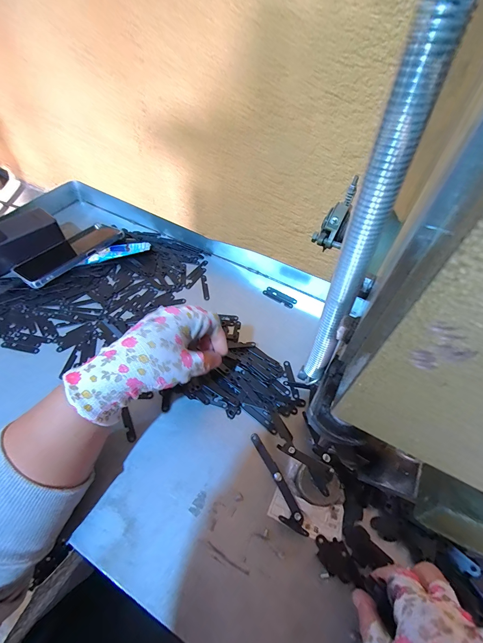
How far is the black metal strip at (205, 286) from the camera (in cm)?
45.6
